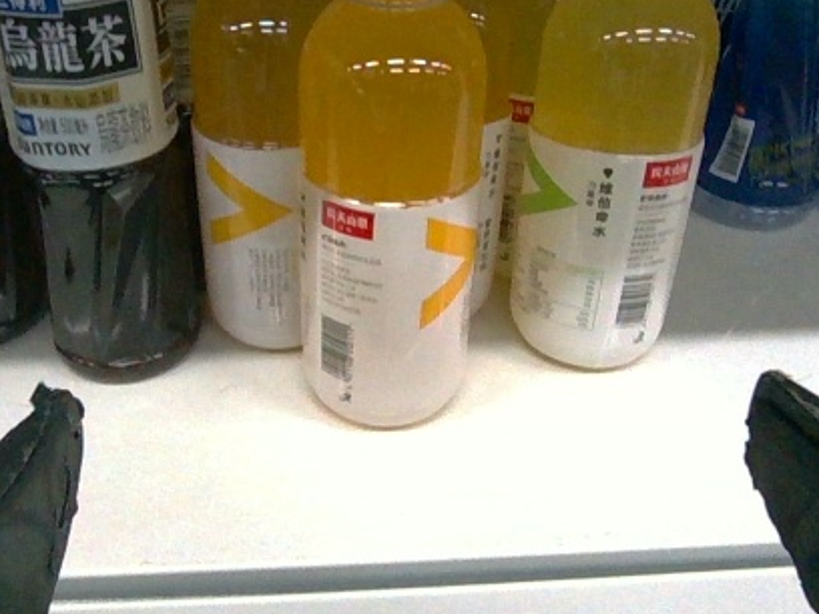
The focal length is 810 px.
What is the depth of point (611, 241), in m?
0.306
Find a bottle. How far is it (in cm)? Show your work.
Pixel: (629, 45)
Endpoints: (535, 116), (701, 144)
Span in pixels = √((701 - 535)² + (144 - 116)²) = 168 px
True span ≈ 6.2 cm
Distance from the camera = focal length × true span / span in pixels = 810 × 6.2 / 168 = 29.9 cm
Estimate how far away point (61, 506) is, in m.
0.092
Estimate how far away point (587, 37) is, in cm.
28.2
